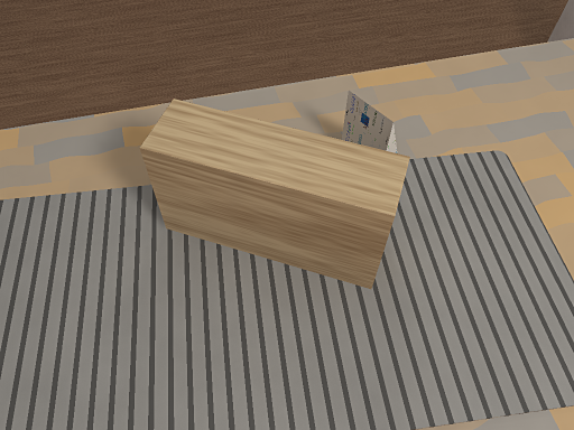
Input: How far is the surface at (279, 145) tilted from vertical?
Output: Approximately 90°
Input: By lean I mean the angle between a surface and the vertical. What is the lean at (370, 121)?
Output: Approximately 0°
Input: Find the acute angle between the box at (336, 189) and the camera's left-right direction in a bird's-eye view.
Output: Approximately 18°
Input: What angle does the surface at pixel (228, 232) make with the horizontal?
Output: Approximately 90°
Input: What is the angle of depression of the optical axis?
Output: Approximately 54°
